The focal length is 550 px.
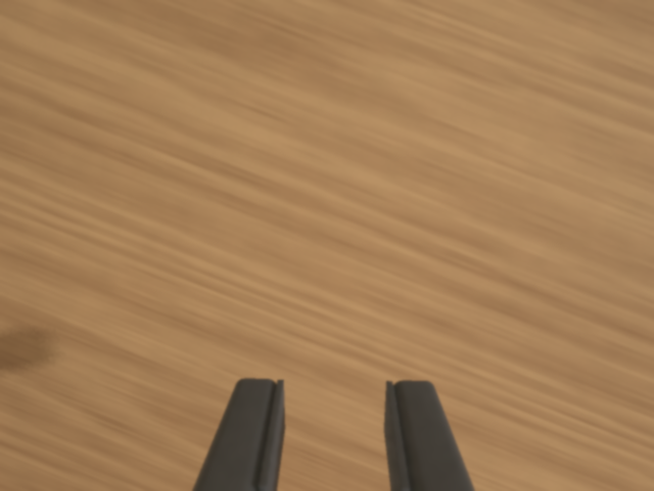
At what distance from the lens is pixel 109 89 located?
0.449ft

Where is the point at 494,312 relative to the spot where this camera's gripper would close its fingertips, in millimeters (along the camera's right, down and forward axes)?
(41, -9, 50)

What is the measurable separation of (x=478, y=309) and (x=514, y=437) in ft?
0.124

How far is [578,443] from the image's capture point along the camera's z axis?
14.5 cm

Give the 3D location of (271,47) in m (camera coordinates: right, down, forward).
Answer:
(-0.013, -0.047, 0.130)

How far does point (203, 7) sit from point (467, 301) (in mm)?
96

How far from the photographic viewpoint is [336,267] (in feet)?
0.464

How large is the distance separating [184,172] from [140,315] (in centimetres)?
4.3

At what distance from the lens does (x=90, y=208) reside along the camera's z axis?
146mm

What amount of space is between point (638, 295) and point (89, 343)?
0.480 ft

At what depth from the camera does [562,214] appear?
0.430 feet

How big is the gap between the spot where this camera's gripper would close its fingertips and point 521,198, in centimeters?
7.2

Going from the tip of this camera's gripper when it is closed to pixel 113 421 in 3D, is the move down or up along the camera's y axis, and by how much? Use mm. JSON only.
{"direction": "down", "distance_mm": 26}

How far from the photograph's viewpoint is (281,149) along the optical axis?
5.33 inches

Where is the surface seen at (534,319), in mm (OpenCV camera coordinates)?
(52, 19, 138)

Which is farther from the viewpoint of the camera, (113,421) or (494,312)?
(113,421)

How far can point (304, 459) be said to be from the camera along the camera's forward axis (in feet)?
0.516

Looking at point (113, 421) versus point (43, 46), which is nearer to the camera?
point (43, 46)

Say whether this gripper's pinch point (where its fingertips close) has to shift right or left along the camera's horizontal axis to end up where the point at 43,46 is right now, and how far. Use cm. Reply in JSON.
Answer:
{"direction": "left", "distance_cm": 7.2}

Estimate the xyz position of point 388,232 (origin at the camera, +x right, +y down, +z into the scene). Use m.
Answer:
(0.015, -0.003, 0.137)

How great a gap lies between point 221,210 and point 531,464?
0.108 m

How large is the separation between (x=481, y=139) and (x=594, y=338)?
5.8 cm

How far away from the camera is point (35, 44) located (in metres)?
0.136

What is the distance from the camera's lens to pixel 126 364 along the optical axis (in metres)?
0.157
